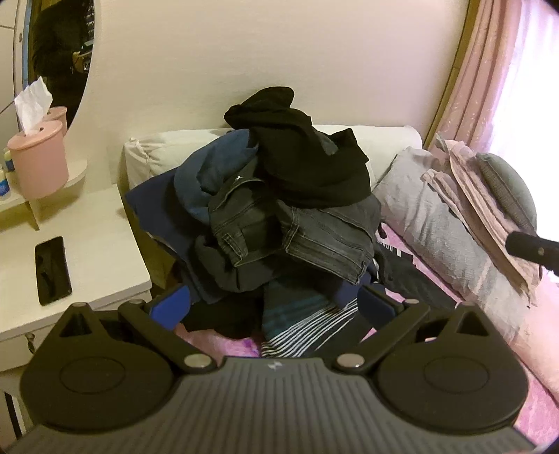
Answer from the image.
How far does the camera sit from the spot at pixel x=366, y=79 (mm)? 932 mm
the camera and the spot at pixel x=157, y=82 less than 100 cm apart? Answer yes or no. Yes
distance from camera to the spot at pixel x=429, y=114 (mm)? 1317 mm
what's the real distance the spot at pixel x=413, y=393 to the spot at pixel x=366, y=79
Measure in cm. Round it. 116 cm
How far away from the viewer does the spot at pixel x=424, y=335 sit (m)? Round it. 0.08 m
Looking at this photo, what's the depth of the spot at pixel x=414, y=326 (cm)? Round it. 7 cm
